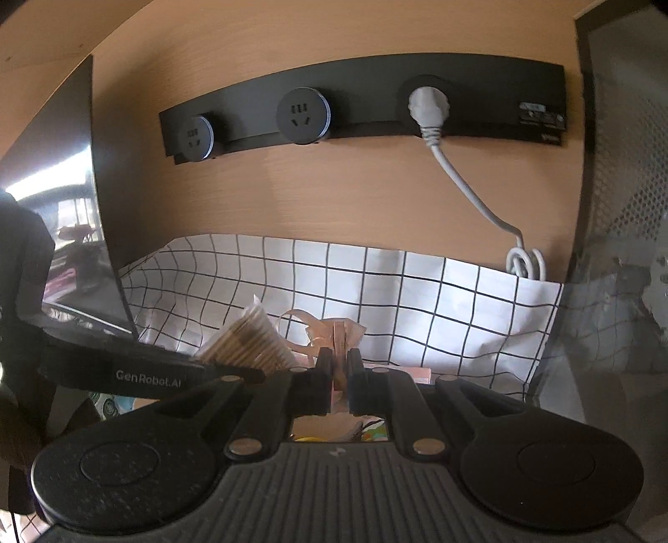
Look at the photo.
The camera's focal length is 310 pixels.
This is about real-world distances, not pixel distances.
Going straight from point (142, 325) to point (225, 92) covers 42.6 centimetres.
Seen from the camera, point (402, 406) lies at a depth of 7.1 centimetres.
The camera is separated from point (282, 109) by 27.8 centimetres.
